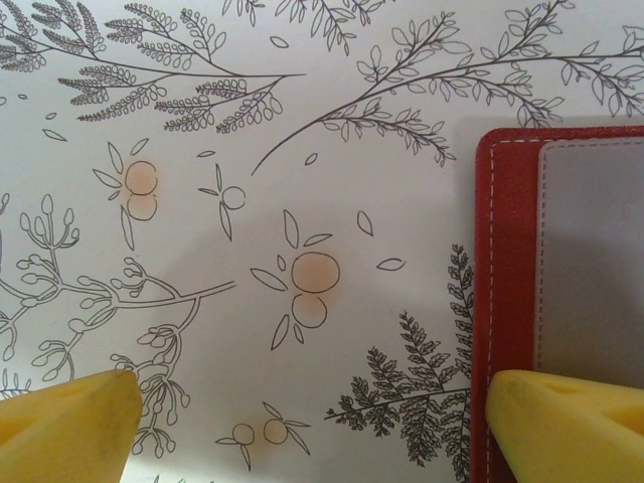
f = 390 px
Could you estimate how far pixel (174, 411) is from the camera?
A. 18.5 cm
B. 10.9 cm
B. 10.9 cm
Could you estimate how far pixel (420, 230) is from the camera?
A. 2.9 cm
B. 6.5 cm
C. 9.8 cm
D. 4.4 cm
C. 9.8 cm
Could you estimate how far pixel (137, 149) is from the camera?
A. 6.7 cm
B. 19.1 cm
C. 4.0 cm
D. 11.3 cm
D. 11.3 cm
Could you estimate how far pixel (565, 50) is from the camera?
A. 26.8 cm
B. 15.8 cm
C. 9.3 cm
C. 9.3 cm
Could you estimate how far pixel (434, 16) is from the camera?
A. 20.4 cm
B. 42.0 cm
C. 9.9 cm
C. 9.9 cm
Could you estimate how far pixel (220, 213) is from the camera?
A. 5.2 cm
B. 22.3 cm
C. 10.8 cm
C. 10.8 cm
